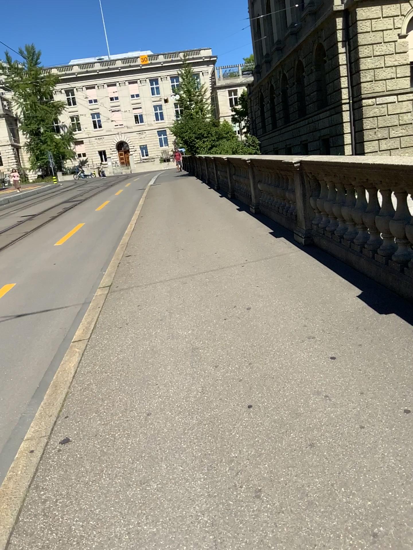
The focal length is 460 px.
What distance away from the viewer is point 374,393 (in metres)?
2.43

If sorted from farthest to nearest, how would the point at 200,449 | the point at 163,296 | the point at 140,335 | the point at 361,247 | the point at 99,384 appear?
the point at 163,296
the point at 361,247
the point at 140,335
the point at 99,384
the point at 200,449

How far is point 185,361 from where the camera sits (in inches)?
126

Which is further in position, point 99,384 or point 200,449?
point 99,384

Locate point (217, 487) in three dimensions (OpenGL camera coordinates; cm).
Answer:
(4, -92, -196)

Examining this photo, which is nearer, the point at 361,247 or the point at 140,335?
the point at 140,335

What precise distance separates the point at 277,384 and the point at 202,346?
0.85 meters

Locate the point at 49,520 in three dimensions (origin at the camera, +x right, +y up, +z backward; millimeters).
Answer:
(-669, -1046, -1945)

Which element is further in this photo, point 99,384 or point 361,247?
point 361,247

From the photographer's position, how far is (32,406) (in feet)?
10.4

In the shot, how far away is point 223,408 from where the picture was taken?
8.33 feet

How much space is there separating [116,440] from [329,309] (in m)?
1.99

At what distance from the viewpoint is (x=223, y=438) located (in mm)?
2281

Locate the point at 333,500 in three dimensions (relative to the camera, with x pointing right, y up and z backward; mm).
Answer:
(490, -884, -1783)

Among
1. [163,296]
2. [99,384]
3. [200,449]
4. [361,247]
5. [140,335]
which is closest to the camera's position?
[200,449]

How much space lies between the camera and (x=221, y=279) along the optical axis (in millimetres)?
4910

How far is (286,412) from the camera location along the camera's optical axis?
7.85ft

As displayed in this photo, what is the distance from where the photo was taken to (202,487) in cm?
197

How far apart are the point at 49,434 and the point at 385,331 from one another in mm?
2224

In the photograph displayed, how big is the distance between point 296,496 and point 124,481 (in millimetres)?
780

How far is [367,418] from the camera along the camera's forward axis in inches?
87.7

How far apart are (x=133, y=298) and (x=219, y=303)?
1005 mm

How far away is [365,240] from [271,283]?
97cm
